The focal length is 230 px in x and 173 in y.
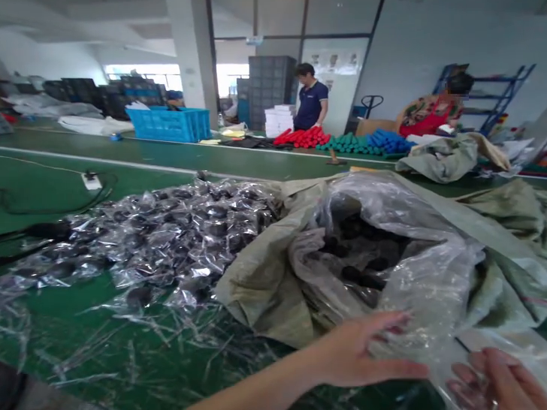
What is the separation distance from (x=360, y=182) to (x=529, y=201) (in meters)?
0.540

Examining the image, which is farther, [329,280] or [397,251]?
[397,251]

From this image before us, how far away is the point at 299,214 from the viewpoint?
1.629 feet

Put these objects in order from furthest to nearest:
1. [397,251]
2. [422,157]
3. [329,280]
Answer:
[422,157]
[397,251]
[329,280]

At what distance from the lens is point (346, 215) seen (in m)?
0.810

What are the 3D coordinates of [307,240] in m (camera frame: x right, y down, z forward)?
(0.083, 0.116, 0.570)

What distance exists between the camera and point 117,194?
112.3cm

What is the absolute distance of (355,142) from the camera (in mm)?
1832

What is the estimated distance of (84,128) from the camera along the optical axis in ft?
6.520

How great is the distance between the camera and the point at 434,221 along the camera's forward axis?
0.543 meters

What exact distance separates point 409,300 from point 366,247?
0.260m

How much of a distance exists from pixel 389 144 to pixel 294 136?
0.736m

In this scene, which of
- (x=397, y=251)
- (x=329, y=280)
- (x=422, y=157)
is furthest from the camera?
(x=422, y=157)

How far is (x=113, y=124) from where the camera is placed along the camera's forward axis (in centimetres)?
214.7

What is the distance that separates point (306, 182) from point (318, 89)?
259.1cm

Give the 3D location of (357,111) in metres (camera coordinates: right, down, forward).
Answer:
(1.616, -2.385, 4.711)

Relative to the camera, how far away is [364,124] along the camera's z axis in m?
3.832

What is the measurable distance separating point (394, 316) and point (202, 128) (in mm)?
2156

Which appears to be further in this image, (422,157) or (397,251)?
(422,157)

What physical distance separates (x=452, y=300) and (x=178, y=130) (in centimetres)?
203.8

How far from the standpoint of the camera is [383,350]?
323 millimetres

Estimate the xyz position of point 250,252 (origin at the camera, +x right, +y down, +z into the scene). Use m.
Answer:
(-0.047, 0.126, 0.459)
